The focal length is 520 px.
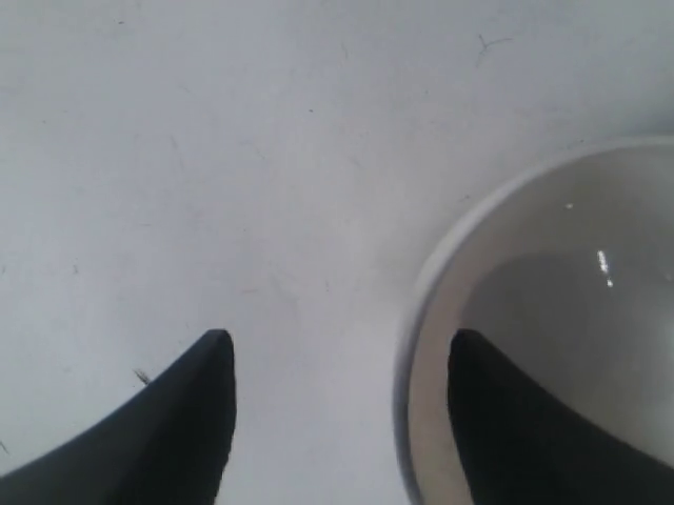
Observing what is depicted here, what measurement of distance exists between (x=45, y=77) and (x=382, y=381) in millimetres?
129

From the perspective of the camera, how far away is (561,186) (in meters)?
0.154

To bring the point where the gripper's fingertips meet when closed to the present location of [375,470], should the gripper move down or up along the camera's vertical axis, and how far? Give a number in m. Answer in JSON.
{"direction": "down", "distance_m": 0.042}

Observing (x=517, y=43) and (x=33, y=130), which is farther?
(x=517, y=43)

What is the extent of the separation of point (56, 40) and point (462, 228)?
4.96 inches

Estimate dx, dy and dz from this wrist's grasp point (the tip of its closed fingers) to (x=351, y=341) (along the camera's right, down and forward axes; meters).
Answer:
(0.003, 0.002, 0.037)

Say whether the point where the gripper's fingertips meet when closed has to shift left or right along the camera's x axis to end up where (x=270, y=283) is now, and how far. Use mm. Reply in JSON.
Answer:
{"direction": "left", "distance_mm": 21}

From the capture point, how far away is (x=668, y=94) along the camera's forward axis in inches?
6.67

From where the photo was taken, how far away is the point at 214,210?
0.490ft

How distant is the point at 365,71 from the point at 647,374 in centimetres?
12.7

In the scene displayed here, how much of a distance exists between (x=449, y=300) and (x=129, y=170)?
0.325 feet

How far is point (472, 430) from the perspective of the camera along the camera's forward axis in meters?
0.101

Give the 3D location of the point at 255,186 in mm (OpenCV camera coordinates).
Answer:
(-23, -12, 151)

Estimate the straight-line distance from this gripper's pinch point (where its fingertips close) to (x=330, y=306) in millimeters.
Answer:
37

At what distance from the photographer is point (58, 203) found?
0.143m

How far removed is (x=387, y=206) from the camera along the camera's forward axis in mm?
158

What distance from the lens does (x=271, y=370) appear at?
0.153 m

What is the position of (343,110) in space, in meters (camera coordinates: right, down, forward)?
(0.003, -0.035, 0.155)

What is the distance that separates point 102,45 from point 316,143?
0.210 feet

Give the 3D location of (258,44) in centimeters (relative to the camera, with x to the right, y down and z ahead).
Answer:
(-2.2, -5.3, 15.0)

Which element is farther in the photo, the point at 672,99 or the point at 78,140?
the point at 672,99

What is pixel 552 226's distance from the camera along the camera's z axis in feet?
0.511

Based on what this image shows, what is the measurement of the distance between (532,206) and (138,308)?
0.387 ft

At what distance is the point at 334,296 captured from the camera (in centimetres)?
15.5
